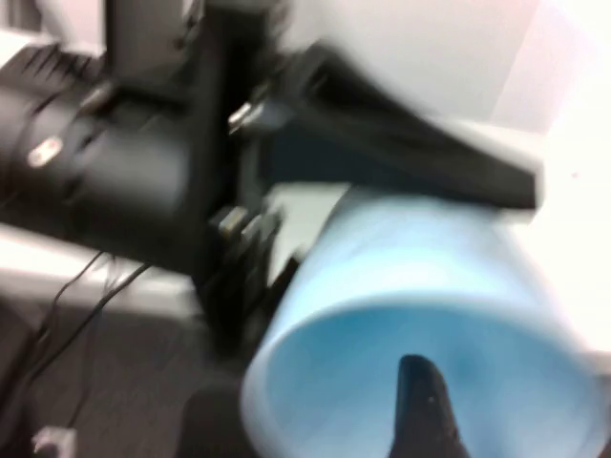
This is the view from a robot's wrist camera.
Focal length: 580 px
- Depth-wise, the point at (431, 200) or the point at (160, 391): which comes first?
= point at (431, 200)
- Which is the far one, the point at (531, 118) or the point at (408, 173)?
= point at (531, 118)
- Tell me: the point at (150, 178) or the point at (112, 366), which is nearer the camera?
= point at (150, 178)
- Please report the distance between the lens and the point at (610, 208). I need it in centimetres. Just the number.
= 89.6
